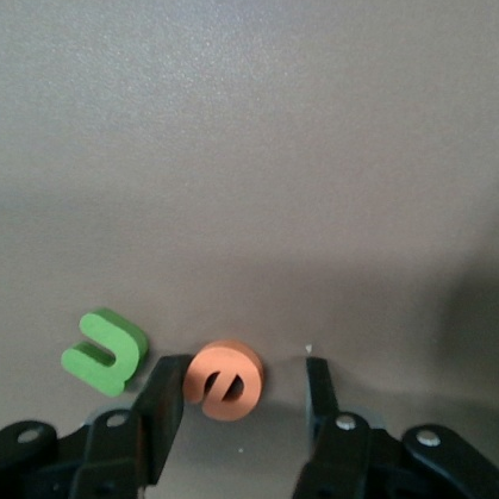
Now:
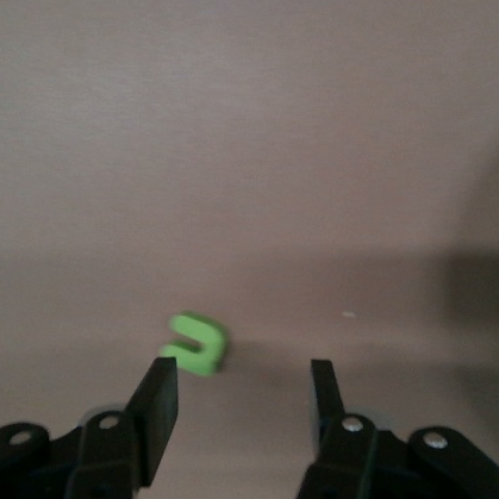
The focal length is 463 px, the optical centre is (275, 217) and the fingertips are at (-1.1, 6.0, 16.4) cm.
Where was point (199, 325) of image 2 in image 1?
[114, 330]
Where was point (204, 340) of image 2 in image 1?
[117, 349]
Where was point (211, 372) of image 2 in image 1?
[118, 390]
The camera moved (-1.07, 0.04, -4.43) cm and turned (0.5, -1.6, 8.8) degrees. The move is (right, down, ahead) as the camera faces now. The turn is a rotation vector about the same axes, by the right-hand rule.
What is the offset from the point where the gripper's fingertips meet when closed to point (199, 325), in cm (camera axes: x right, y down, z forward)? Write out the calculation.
In image 1: (114, 330)
Lens distortion: small
With the camera's turn undone = (114, 330) rotated by (-0.5, 1.6, -8.8) degrees = (147, 355)
Parallax in x = 147 - 199 = -52 px
Pixels from centre = 147 - 275 = -128 px
Depth = (focal length · move right - pixels from centre · move ahead) / parallax = (463 · (-1.07) - (-128) · (-4.43)) / (-52) = (-495.41 - 567.04) / (-52) = -1062.45 / (-52) = 20.4 cm
Right of the camera = (x - centre x) · depth / focal length = (199 - 275) · 20.4 / 463 = -3.3 cm
Down from the camera = (y - centre y) · depth / focal length = (325 - 217) · 20.4 / 463 = 4.8 cm
Offset = (right, down, depth) - fingertips = (-3.3, 4.8, 20.4) - (-1.1, 6.0, 16.4) = (-2.2, -1.2, 4.0) cm
Between the fingers? no
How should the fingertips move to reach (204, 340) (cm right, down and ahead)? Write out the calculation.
In image 1: (117, 349)
Lens distortion: small
With the camera's turn undone = (117, 349) rotated by (-0.5, 1.6, -8.8) degrees = (153, 374)
Parallax in x = 153 - 204 = -51 px
Pixels from centre = 153 - 275 = -122 px
Depth = (focal length · move right - pixels from centre · move ahead) / parallax = (463 · (-1.07) - (-122) · (-4.43)) / (-51) = (-495.41 - 540.46) / (-51) = -1035.87 / (-51) = 20.3 cm
Right of the camera = (x - centre x) · depth / focal length = (204 - 275) · 20.3 / 463 = -3.1 cm
Down from the camera = (y - centre y) · depth / focal length = (340 - 217) · 20.3 / 463 = 5.4 cm
Offset = (right, down, depth) - fingertips = (-3.1, 5.4, 20.3) - (-1.1, 6.0, 16.4) = (-2.0, -0.6, 3.9) cm
Between the fingers? no
